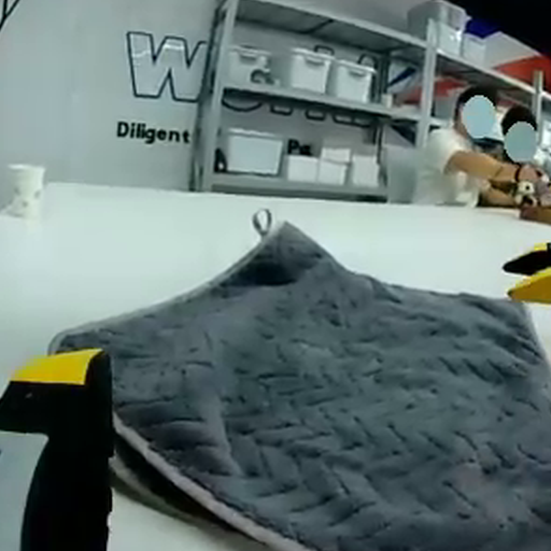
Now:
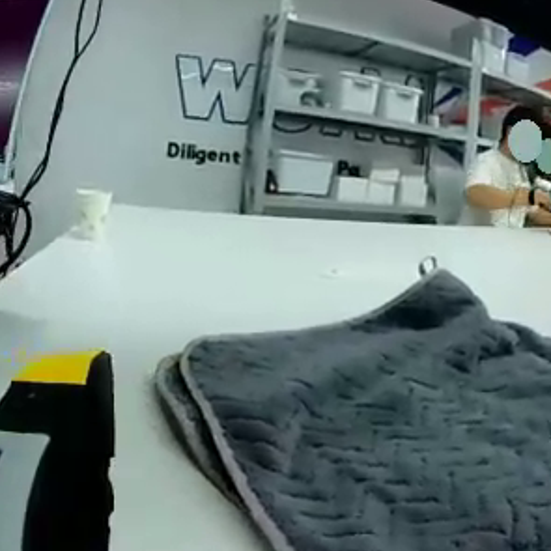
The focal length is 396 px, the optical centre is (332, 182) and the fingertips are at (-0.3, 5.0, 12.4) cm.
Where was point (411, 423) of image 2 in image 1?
[320, 385]
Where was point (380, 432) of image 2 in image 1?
[296, 401]
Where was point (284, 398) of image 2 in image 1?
[195, 386]
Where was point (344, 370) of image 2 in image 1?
[234, 343]
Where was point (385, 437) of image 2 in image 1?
[305, 405]
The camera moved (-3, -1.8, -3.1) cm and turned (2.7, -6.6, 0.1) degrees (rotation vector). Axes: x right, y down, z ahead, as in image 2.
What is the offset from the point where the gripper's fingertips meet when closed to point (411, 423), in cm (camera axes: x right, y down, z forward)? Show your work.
Match in image 1: (320, 385)
Lens distortion: too large to triangulate
Depth ≈ 22.9 cm
Right of the camera ≈ 5.4 cm
Down from the camera ≈ 16.3 cm
Offset = (right, down, depth) - fingertips = (5.4, 16.3, 22.9) - (-0.3, 5.0, 12.4) = (5.7, 11.3, 10.5) cm
Would the fingertips close on that exact spot? no
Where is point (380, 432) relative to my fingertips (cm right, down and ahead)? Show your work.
Match in image 1: (296, 401)
Lens distortion: too large to triangulate
Depth ≈ 21.6 cm
Right of the camera ≈ 3.1 cm
Down from the camera ≈ 16.0 cm
Offset = (right, down, depth) - fingertips = (3.1, 16.0, 21.6) - (-0.3, 5.0, 12.4) = (3.4, 11.0, 9.2) cm
Would the fingertips close on that exact spot? no
